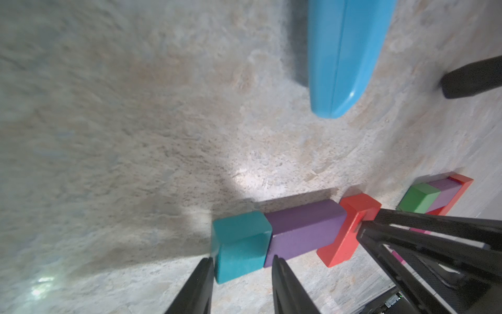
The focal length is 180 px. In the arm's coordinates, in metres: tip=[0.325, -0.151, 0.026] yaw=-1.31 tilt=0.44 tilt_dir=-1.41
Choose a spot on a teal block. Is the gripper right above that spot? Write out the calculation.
Teal block: pixel (240, 245)
Going straight down, the gripper lands at: (244, 263)
Gap right in the picture ≈ -0.002 m
Gap up in the picture ≈ 0.015 m
Picture right, in the arm's axes = (cos(yaw), sin(yaw)) = (cos(-1.31), sin(-1.31)) = (0.258, -0.966)
Picture up, in the arm's axes = (-sin(yaw), cos(yaw)) = (0.966, 0.258)
Move = gap right × picture right + gap up × picture up = -0.002 × (0.258, -0.966) + 0.015 × (0.966, 0.258) = (0.014, 0.006) m
Goal = tip + move = (0.325, -0.151) + (0.014, 0.006) = (0.339, -0.145) m
Length of the move = √(0.014² + 0.006²) = 0.015 m
Lined up (within 0.02 m)? 0.015 < 0.02, so yes
